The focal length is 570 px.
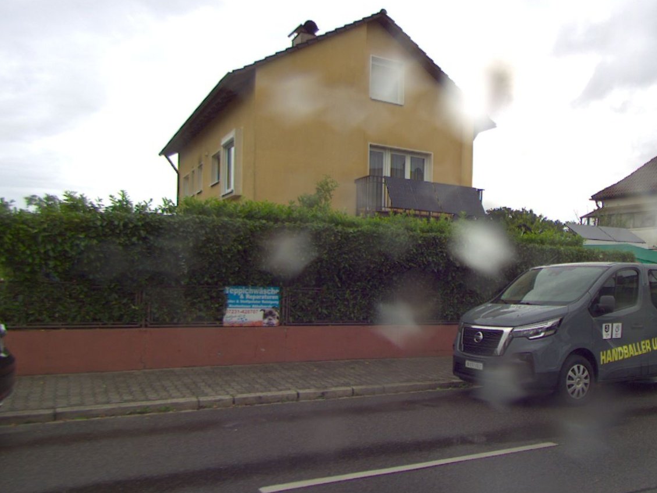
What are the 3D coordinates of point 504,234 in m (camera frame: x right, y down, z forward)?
(4.17, -0.27, 13.25)

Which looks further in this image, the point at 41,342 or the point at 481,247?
the point at 481,247

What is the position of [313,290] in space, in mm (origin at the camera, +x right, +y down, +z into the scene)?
(-254, 780, 10520)

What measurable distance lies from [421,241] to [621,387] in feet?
14.2

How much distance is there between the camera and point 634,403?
7211 millimetres

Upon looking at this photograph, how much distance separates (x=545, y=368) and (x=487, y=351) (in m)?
0.79

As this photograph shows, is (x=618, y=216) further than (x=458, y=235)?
Yes

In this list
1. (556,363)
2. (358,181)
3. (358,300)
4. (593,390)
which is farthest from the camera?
(358,181)

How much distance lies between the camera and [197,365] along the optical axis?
9.18 m

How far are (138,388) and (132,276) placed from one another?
2056mm

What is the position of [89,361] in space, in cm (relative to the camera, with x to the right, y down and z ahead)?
(-345, 162, 870)

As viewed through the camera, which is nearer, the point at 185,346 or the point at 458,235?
the point at 185,346

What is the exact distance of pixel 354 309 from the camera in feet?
35.1

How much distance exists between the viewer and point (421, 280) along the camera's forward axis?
11237 mm

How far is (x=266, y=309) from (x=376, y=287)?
2234 millimetres

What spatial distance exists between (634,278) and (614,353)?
1.13 meters

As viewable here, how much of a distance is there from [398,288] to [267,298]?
2636 mm

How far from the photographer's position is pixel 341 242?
10.1 metres

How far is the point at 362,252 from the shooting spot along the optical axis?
33.8 ft

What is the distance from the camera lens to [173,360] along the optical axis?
9.17 m

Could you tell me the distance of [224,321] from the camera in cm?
968

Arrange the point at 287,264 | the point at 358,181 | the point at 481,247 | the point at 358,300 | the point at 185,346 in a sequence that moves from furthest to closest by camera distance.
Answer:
the point at 358,181 > the point at 481,247 > the point at 358,300 > the point at 287,264 > the point at 185,346

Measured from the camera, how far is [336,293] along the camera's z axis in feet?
34.9
